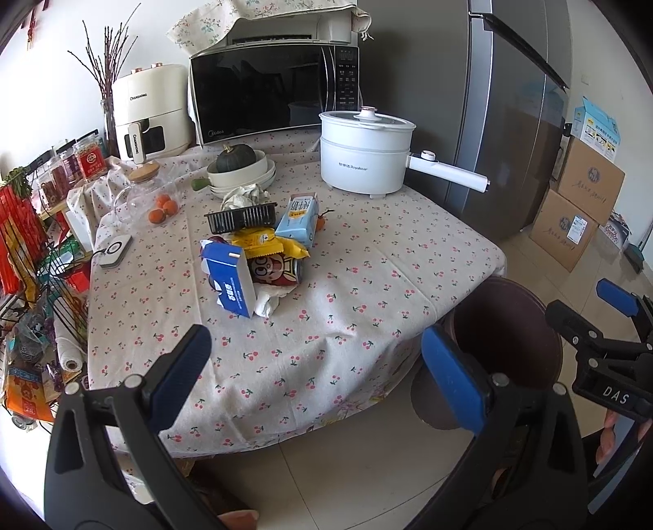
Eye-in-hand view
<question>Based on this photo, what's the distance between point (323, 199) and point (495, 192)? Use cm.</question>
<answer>56.1 cm</answer>
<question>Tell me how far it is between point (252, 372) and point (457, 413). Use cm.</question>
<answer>24.1 cm</answer>
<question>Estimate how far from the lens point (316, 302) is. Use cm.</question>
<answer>34.0 cm</answer>
